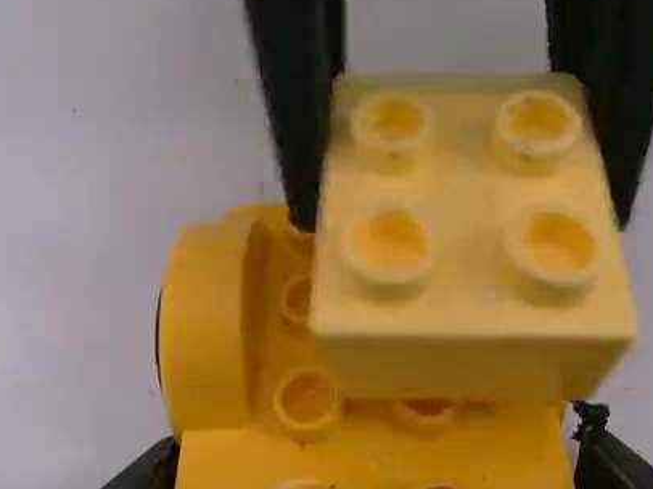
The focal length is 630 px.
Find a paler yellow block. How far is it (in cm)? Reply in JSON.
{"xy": [472, 277], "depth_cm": 6.4}
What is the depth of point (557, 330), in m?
0.062
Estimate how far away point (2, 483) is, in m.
0.101
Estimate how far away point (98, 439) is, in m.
0.105
